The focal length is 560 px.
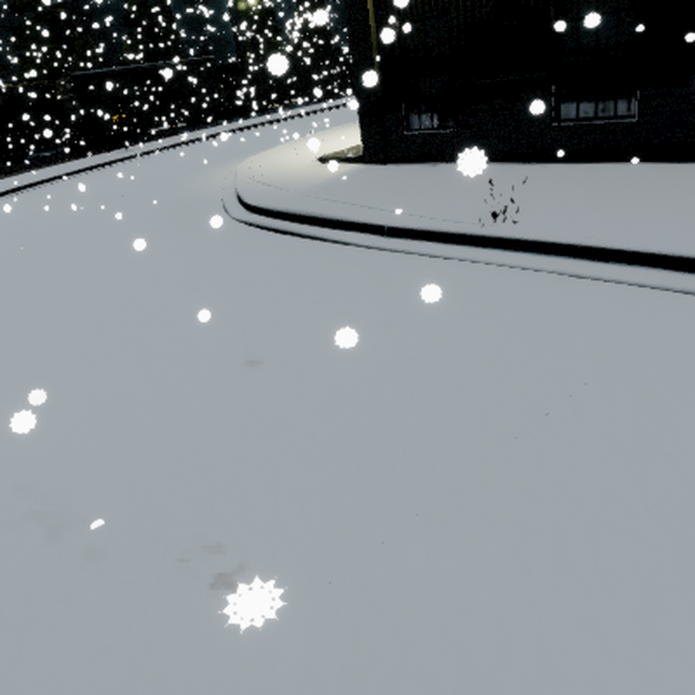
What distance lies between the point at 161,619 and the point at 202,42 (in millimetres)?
62071

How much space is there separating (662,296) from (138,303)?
6.38 m

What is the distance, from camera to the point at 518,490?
3828mm

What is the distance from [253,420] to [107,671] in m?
2.15

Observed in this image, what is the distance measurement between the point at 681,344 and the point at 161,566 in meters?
4.53

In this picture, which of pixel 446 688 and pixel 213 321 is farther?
pixel 213 321

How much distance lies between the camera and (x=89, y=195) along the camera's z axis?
18.3 meters

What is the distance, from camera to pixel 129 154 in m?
28.7

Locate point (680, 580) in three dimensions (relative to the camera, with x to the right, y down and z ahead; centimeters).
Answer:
(163, 113, 320)

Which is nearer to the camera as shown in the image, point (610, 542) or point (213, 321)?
point (610, 542)

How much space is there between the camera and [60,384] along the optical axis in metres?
5.79

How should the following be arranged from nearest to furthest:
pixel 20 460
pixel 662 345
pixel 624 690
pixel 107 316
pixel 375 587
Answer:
pixel 624 690 → pixel 375 587 → pixel 20 460 → pixel 662 345 → pixel 107 316

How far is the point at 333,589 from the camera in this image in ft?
10.8

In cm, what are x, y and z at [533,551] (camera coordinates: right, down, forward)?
(100, 110, 342)

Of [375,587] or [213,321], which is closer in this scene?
[375,587]

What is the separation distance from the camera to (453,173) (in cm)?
1159

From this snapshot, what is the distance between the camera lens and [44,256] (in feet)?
36.2

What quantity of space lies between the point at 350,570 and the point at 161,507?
4.73ft

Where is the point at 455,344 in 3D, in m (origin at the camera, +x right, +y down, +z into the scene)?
(1.01, -0.07, 5.61)

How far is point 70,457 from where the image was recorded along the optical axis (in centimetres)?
460

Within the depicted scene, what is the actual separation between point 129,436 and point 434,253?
190 inches

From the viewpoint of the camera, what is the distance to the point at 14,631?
3.20 m

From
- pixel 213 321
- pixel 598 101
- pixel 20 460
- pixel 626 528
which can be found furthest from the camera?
pixel 598 101
